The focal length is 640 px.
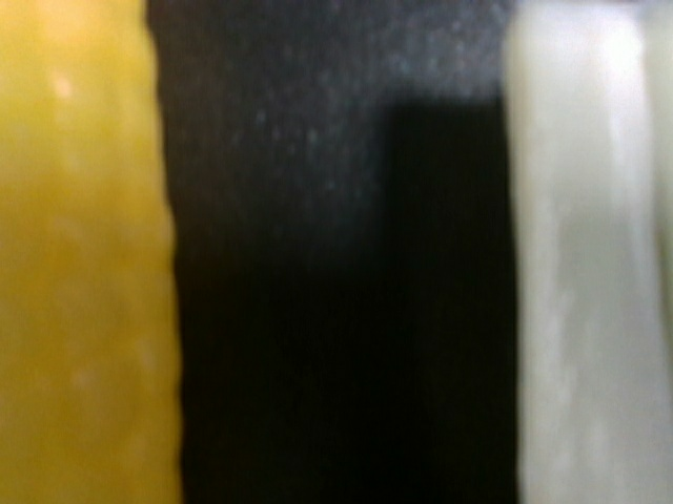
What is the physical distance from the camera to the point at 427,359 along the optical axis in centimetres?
5.6

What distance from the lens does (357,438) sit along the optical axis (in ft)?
0.185

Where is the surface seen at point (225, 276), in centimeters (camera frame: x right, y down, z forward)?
(-1.0, 0.2, 5.7)

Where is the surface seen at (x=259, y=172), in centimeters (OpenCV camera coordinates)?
(-0.7, -0.7, 5.7)

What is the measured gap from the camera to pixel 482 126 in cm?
5.6

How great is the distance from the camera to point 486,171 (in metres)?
0.056

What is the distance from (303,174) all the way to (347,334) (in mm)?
15

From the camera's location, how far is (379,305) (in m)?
0.056

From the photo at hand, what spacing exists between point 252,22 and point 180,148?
13 millimetres

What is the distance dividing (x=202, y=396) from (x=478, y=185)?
1.21 inches

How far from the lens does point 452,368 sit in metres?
0.057

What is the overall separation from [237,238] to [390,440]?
22mm

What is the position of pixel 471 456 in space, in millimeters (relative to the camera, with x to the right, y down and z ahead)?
(12, 18, 57)

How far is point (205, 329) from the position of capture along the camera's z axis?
57mm

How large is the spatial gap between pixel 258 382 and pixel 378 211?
0.061 ft

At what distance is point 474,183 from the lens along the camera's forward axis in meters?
0.056

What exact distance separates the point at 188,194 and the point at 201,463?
0.024 meters

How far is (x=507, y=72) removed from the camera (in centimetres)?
5.6
